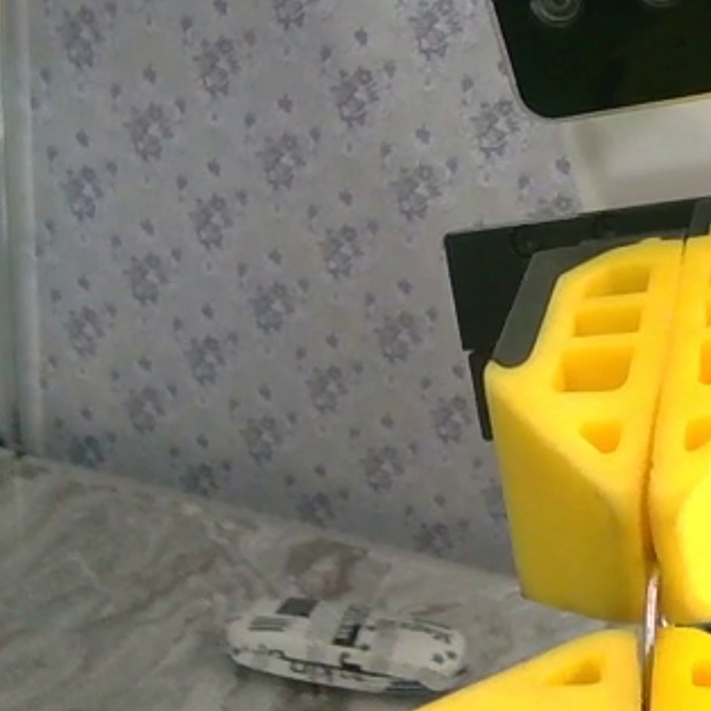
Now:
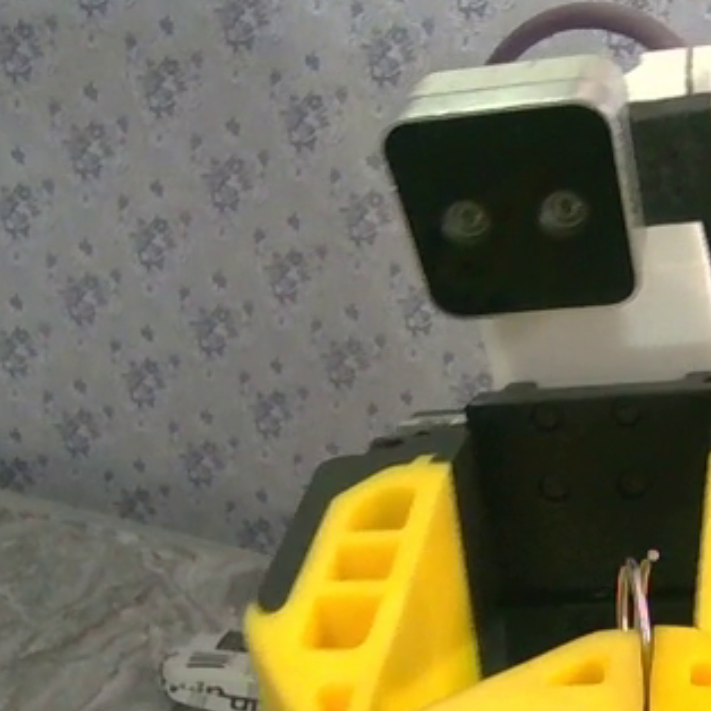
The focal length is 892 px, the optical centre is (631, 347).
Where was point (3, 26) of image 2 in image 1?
[66, 11]
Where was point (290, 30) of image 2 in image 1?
[339, 6]
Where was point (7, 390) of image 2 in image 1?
[76, 369]
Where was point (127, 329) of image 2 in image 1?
[189, 307]
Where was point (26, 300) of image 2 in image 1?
[92, 280]
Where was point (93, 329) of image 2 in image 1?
[157, 308]
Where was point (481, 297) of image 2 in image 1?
moved
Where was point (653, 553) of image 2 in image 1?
hidden
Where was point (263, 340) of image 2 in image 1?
[319, 316]
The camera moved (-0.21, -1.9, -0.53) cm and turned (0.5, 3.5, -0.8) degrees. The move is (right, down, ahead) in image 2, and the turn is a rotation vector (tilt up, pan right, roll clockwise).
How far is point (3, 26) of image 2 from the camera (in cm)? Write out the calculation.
In image 1: (66, 11)
Lens distortion: too large to triangulate
Depth by eye: about 69.0 cm
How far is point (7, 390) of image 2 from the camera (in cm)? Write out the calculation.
In image 1: (76, 369)
Lens distortion: too large to triangulate
Depth by eye: about 79.3 cm
